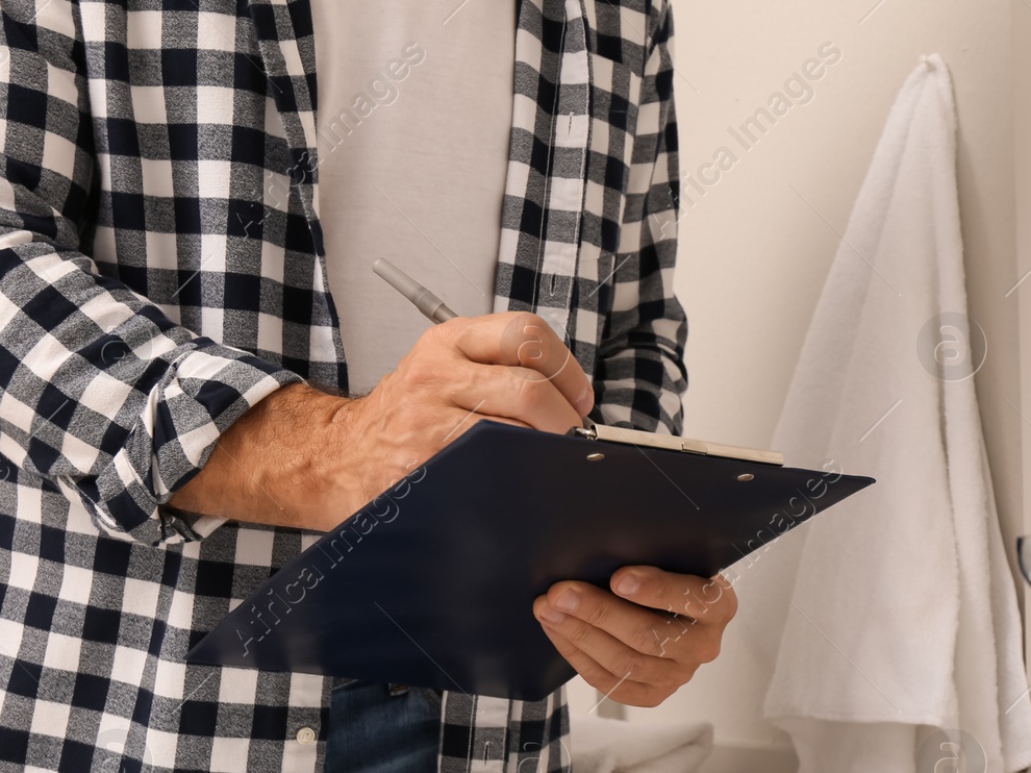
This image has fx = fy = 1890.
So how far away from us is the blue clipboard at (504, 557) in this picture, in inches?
Somewhere near 30.5 inches.

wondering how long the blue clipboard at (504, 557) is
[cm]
Approximately 28.2 centimetres.

